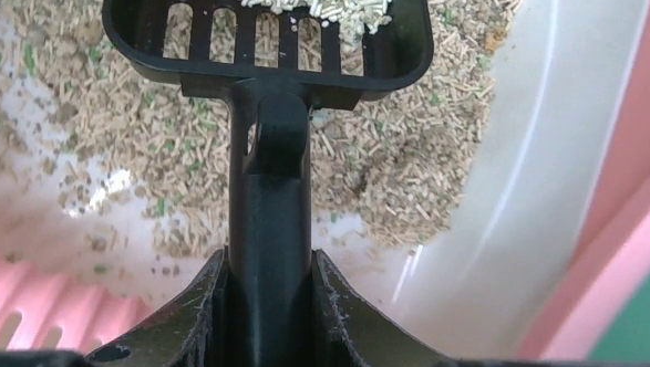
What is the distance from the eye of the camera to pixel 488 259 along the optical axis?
0.725ft

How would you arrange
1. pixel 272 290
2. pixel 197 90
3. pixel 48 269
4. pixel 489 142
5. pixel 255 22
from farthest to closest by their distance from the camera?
pixel 489 142 → pixel 48 269 → pixel 255 22 → pixel 197 90 → pixel 272 290

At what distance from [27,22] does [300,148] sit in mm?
155

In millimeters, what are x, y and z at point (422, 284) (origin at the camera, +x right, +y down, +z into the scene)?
(47, 49, 236)

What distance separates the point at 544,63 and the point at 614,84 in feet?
0.143

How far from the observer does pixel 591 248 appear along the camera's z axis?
155mm

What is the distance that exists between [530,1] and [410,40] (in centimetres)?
11.3

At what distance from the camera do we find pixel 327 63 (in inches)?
6.47

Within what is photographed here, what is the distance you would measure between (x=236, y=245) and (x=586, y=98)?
15.2 cm

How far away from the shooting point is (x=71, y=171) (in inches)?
7.91

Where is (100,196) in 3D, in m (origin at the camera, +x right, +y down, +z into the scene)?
(-0.099, 0.006, 0.204)

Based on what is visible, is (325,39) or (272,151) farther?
(325,39)

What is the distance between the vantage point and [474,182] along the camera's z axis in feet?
0.772

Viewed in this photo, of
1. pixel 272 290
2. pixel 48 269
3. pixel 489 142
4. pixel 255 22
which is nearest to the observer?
pixel 272 290

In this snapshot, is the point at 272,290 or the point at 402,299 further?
the point at 402,299

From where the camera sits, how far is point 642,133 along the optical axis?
15.9cm

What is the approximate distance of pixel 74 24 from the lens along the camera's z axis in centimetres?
19.7

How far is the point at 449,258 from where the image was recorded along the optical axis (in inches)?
9.28

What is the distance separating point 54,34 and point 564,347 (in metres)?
0.224

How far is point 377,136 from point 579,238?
0.095 m

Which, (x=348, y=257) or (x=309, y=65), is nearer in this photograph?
(x=309, y=65)

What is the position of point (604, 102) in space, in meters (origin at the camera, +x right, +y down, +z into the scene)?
(0.102, -0.030, 0.184)

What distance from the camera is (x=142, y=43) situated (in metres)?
0.147
